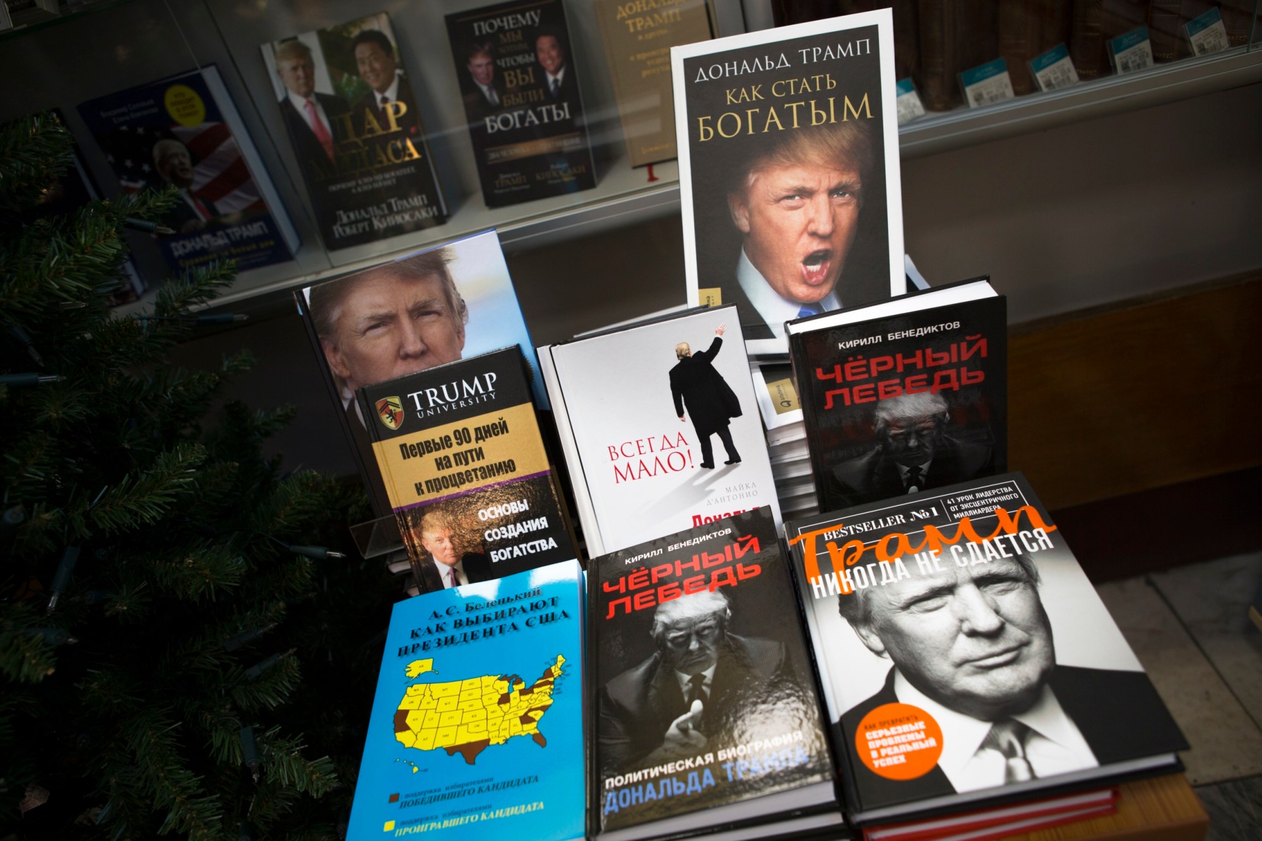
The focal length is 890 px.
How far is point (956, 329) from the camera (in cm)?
62.6
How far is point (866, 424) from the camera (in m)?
0.648
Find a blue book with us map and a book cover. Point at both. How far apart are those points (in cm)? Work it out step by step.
Blue book with us map: at (478, 715), depth: about 59.2 cm
Book cover: at (967, 652), depth: about 53.4 cm
Offset across the image: about 30.7 cm
Depth offset = 59.2 - 53.4 = 5.8 cm
Total distance = sqrt(offset across the image^2 + depth offset^2) = sqrt(30.7^2 + 5.8^2) = 31.2 cm
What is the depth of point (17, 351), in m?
0.607
